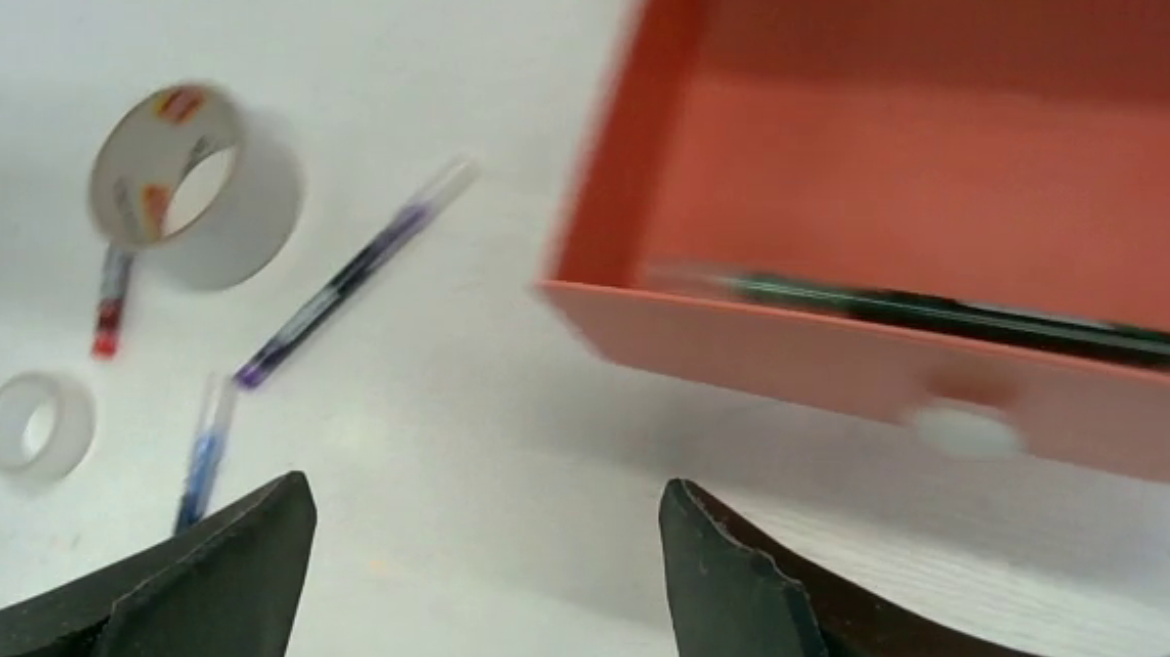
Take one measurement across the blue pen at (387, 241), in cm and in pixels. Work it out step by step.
Physical size ≈ 14.3 cm
Edge pixels: (238, 384), (471, 162)
Apparent size = √((471 − 238)² + (384 − 162)²) = 322 px
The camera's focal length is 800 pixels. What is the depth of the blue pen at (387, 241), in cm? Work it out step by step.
Depth = focal length × physical size / apparent size = 800 × 14.3 / 322 = 35.5 cm
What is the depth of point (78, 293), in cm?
41.1
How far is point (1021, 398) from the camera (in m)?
0.156
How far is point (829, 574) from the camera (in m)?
0.098
